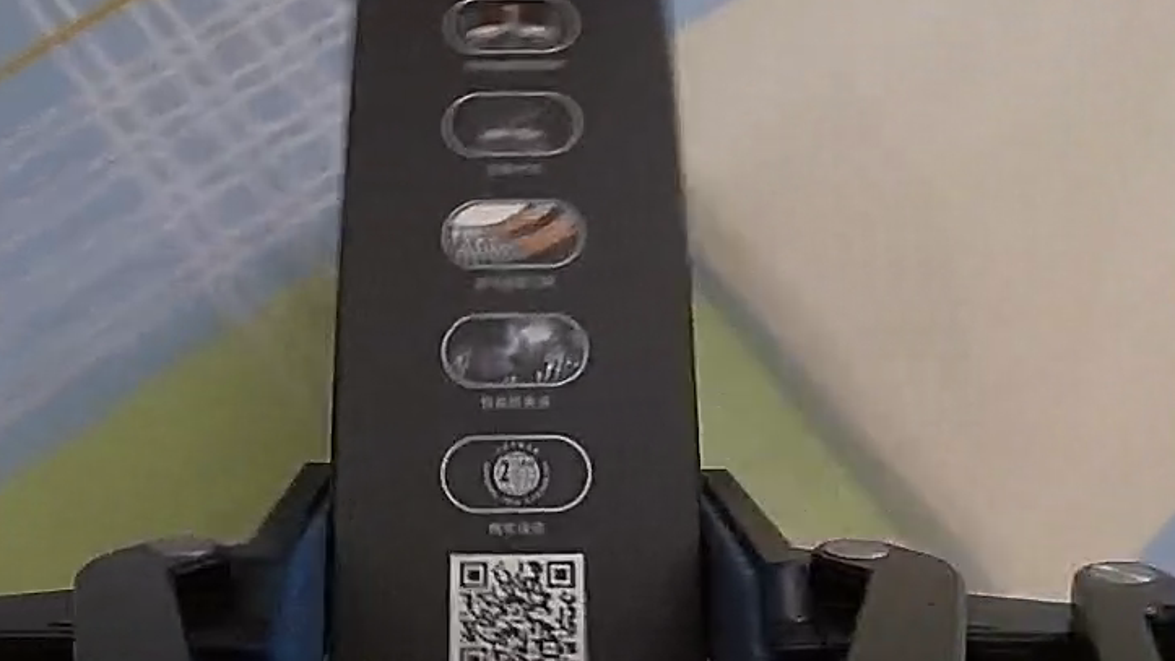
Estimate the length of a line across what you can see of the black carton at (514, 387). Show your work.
Actual span ≈ 3.6 cm
Edges: (335, 391), (692, 384)
Span in pixels = √((692 - 335)² + (391 - 384)²) = 357 px
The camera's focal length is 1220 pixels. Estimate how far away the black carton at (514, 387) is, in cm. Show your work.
Depth = focal length × actual span / span in pixels = 1220 × 3.6 / 357 = 12.3 cm
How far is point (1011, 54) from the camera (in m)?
0.255
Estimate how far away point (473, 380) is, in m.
0.121
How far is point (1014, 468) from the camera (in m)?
0.220
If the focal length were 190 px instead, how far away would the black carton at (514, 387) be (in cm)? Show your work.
Depth = focal length × actual span / span in pixels = 190 × 3.6 / 357 = 1.9 cm
